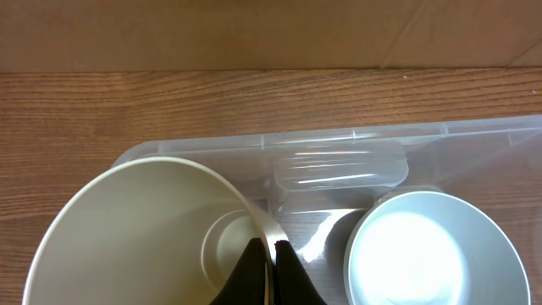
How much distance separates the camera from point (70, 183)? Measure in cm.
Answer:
Point (70, 183) has a depth from the camera of 28.9 centimeters.
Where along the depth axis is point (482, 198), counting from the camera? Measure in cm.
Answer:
Point (482, 198) is at a depth of 26.7 centimeters.
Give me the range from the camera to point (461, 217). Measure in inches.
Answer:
The z-distance from the camera to point (461, 217) is 8.2 inches.
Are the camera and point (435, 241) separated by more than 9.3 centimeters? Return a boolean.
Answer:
True
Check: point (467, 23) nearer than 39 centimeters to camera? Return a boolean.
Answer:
True
